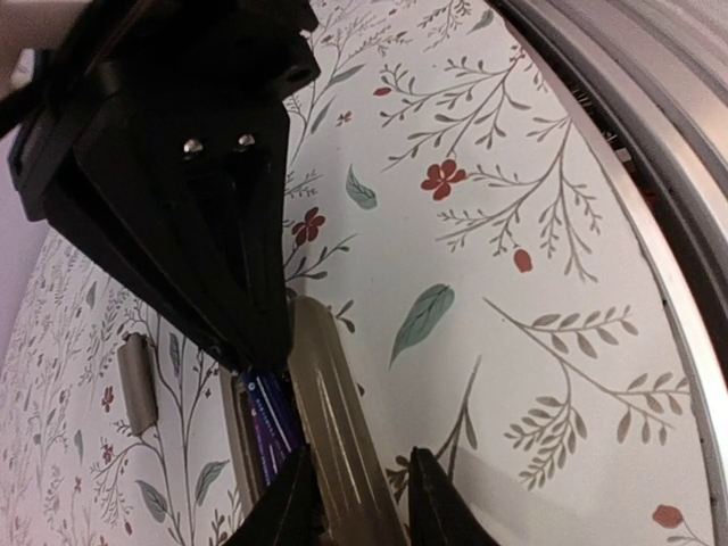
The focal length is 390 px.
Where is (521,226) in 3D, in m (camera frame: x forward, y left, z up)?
(0.121, -0.053, 0.014)

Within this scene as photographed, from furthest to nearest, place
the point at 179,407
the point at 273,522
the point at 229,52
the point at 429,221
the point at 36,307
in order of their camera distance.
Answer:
the point at 36,307
the point at 179,407
the point at 429,221
the point at 229,52
the point at 273,522

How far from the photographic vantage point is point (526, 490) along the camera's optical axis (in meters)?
0.085

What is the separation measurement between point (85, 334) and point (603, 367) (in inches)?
12.97

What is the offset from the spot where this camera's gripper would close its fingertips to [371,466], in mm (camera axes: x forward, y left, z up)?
(1, -2, -2)

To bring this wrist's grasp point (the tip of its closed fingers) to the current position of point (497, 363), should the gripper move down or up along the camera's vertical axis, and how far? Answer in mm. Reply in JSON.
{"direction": "up", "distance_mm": 24}

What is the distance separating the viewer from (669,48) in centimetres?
11.7

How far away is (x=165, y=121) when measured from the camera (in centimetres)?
7.3

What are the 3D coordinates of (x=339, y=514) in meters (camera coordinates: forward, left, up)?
(0.084, 0.005, -0.062)

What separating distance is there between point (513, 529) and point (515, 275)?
7.5 centimetres

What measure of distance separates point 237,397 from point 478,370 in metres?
0.078

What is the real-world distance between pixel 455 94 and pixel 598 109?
6.7 centimetres

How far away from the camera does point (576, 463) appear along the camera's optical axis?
8.2 centimetres

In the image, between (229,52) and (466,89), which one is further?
(466,89)

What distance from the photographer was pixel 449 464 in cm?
9.8

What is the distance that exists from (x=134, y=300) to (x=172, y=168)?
0.192m

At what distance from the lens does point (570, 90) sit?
0.490 feet

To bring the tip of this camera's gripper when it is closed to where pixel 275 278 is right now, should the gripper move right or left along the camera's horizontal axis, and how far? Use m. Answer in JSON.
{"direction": "left", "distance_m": 0.025}

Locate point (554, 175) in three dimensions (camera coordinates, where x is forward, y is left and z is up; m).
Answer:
(0.123, -0.068, 0.033)

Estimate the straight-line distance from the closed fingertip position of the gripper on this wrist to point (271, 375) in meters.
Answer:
0.037

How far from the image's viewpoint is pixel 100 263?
0.300 ft

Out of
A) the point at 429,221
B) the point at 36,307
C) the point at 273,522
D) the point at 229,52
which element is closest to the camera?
the point at 273,522

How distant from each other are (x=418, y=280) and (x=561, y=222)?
0.053 m

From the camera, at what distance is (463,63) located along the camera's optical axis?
0.576 ft

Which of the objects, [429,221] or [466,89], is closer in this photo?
[429,221]

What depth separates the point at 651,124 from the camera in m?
0.110

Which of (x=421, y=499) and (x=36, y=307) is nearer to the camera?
(x=421, y=499)
